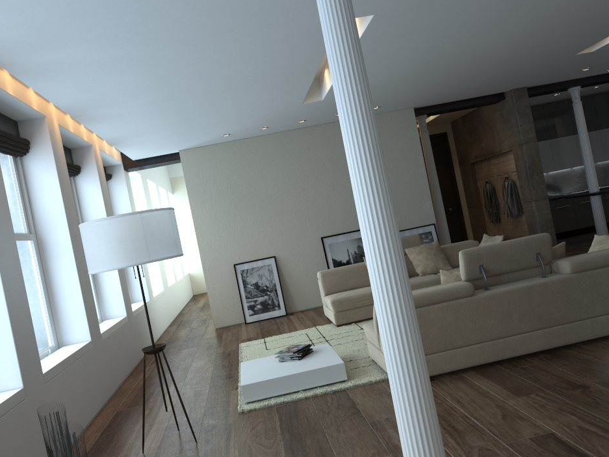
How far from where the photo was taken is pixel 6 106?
17.1 ft

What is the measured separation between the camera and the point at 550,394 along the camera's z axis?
3798mm

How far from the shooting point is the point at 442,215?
10324 millimetres

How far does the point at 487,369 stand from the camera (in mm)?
4579

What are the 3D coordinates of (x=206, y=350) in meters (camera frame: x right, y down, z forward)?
(-1.32, 1.64, 7.73)

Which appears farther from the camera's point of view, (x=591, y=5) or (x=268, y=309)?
(x=268, y=309)

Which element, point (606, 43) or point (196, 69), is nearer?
point (196, 69)

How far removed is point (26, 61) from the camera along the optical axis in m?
4.24

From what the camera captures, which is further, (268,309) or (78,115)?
(268,309)

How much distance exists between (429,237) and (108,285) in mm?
5243

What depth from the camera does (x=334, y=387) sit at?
484cm

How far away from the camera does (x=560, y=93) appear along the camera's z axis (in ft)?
39.1

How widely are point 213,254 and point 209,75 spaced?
438cm

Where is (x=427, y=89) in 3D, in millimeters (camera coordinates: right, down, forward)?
(1815, -2045, 8517)

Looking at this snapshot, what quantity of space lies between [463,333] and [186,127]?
15.7ft

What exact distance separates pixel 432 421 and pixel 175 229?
2.42m

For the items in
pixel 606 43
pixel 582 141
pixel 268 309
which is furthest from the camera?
pixel 582 141

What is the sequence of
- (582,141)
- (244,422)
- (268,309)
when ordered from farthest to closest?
(582,141), (268,309), (244,422)

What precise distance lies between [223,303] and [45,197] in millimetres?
4188

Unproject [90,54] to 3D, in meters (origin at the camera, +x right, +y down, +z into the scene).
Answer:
(-1.63, -1.32, 4.37)

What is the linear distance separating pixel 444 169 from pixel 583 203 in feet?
9.93

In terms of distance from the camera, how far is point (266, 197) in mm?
9567

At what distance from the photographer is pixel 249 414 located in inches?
182
